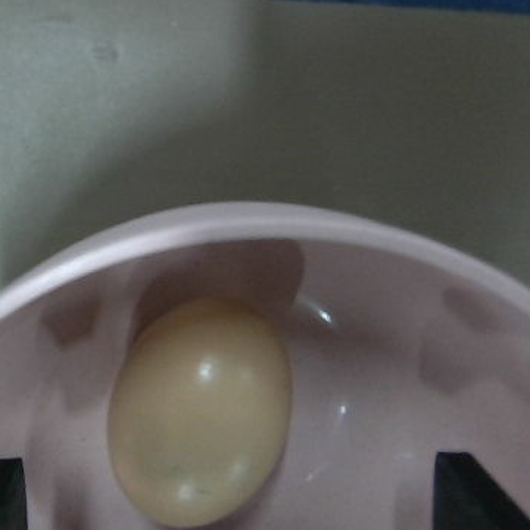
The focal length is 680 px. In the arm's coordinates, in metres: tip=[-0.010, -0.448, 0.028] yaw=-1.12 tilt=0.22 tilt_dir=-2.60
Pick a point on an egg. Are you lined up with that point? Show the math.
Egg: pixel (200, 412)
Going straight down, the gripper lands at: (224, 474)
Gap right in the image ≈ -0.006 m
Gap up in the image ≈ 0.016 m
Image right, in the arm's axes = (cos(yaw), sin(yaw)) = (cos(-1.12), sin(-1.12)) = (0.436, -0.900)
Image up, in the arm's axes = (-sin(yaw), cos(yaw)) = (0.900, 0.436)
Move = gap right × image right + gap up × image up = -0.006 × (0.436, -0.900) + 0.016 × (0.900, 0.436) = (0.012, 0.012) m
Target = tip + move = (-0.010, -0.448) + (0.012, 0.012) = (0.002, -0.436) m
Length of the move = √(0.012² + 0.012²) = 0.017 m
Lined up (within 0.02 m)? 0.017 < 0.02, so yes
